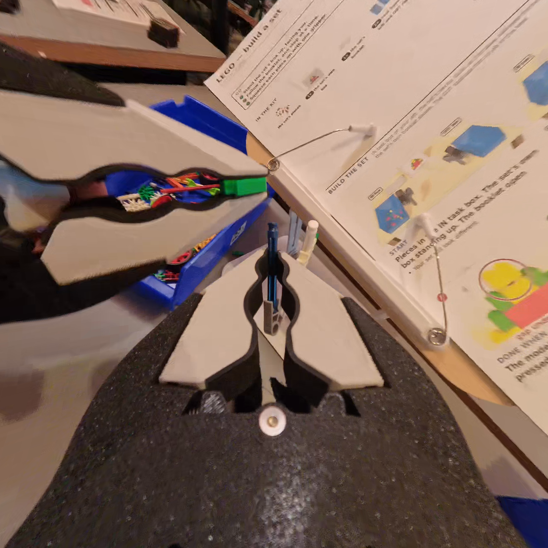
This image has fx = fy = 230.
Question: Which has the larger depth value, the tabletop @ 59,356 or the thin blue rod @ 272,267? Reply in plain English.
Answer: Measured from the camera, the farther of the tabletop @ 59,356 and the thin blue rod @ 272,267 is the tabletop.

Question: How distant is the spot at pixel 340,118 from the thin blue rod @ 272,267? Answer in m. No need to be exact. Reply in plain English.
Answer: From the thin blue rod @ 272,267 to the spot at pixel 340,118 it is 0.17 m.

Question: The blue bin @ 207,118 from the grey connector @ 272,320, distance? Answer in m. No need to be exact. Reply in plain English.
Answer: Measured point to point, the blue bin @ 207,118 and the grey connector @ 272,320 are 0.40 m apart.

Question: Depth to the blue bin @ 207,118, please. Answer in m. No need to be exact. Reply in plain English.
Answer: From the viewpoint of this photo, the blue bin @ 207,118 is 0.39 m away.

